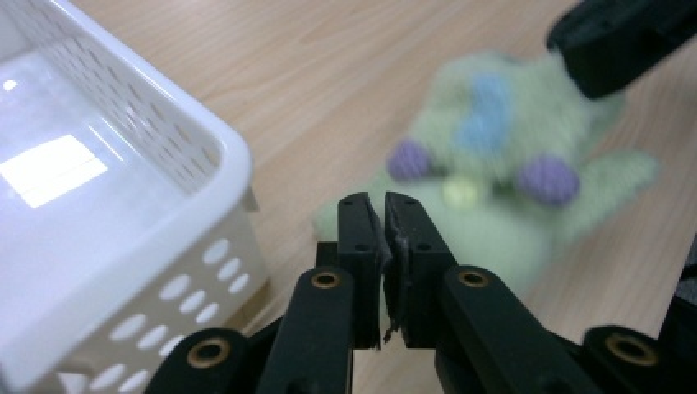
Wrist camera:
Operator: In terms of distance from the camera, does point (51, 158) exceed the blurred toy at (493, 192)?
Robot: Yes
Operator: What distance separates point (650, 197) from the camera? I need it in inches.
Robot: Roughly 7.1 inches.
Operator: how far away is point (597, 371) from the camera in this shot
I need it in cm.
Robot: It's about 5.3 centimeters away.
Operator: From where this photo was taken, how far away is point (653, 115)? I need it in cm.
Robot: Maybe 21.1 centimeters.
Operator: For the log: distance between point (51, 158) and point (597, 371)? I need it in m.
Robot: Straight line: 0.254 meters.
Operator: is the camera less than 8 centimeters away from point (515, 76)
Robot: No
